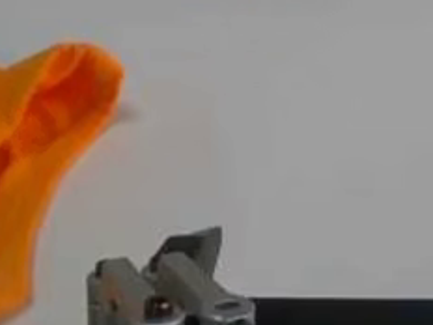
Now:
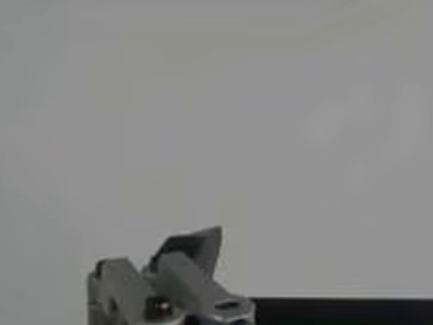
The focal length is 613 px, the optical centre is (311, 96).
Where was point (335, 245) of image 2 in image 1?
[283, 173]
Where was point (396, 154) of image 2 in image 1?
[346, 96]
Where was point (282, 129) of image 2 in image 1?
[244, 73]
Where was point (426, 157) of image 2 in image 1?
[373, 99]
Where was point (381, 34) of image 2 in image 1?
out of view
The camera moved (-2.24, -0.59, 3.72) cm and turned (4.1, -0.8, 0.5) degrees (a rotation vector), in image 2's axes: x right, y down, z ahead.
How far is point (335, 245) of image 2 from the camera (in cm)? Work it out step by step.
In image 1: (283, 173)
Lens distortion: small
Corrected for the turn = (283, 173) rotated by (-4.1, 0.8, -0.5) degrees = (292, 218)
Shift in x = 292 - 335 = -43 px
Pixels from centre = 292 - 311 = -19 px
Depth = (focal length * move right - pixels from centre * move ahead) / shift = (613 * (-2.24) - (-19) * 3.72) / (-43) = (-1373.12 - (-70.68)) / (-43) = -1302.44 / (-43) = 30.3 cm
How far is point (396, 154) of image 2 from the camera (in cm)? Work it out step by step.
In image 1: (346, 96)
Lens distortion: small
Corrected for the turn = (346, 96) rotated by (-4.1, 0.8, -0.5) degrees = (355, 140)
Shift in x = 355 - 396 = -41 px
Pixels from centre = 355 - 311 = 44 px
Depth = (focal length * move right - pixels from centre * move ahead) / shift = (613 * (-2.24) - 44 * 3.72) / (-41) = (-1373.12 - 163.68) / (-41) = -1536.8 / (-41) = 37.5 cm
